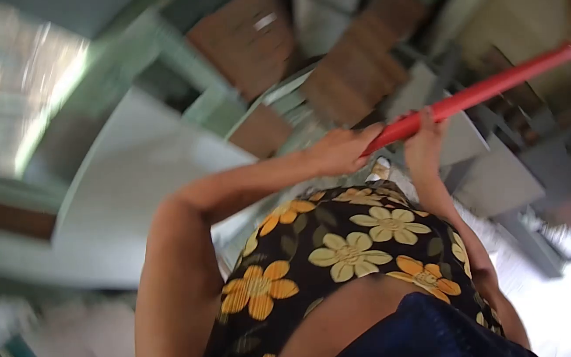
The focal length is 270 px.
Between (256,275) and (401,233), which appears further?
(401,233)

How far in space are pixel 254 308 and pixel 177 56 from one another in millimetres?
941

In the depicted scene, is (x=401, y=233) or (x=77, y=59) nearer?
(x=401, y=233)

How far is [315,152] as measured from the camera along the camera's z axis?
418 mm

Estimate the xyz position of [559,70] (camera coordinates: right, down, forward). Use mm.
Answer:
(830, -299, 445)

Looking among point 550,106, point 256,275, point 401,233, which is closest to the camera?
point 256,275

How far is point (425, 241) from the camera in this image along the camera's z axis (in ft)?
0.849

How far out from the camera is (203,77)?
104.1cm

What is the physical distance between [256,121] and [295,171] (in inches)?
29.91

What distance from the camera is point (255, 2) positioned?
32.49 inches

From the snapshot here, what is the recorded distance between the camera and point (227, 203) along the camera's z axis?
36.9 centimetres

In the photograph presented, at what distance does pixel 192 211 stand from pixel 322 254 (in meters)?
0.177

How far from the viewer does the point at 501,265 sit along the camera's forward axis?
42.61 inches

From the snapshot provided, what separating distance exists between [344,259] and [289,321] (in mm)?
84

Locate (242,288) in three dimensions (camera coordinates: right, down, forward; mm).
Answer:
(-39, 96, 220)

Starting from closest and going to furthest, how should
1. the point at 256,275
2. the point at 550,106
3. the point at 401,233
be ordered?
the point at 256,275 < the point at 401,233 < the point at 550,106

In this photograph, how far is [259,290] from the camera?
0.216 meters

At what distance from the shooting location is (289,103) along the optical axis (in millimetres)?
1208

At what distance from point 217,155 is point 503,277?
1.631 metres

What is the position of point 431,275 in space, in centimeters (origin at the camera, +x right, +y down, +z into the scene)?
(13.6, 9.7, 22.0)

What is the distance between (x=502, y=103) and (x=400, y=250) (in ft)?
2.944

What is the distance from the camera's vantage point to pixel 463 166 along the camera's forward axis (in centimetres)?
94.7
